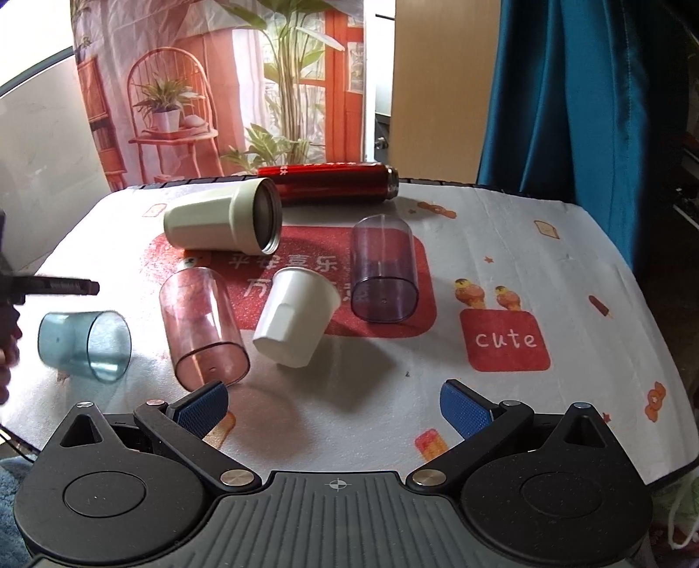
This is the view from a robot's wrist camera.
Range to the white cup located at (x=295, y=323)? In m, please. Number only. 0.245
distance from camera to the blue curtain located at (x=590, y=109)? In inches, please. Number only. 13.4
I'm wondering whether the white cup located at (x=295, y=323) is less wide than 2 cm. no
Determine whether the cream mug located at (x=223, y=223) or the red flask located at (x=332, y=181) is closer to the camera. cream mug
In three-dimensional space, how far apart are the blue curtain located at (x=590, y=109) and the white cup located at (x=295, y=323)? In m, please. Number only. 0.557
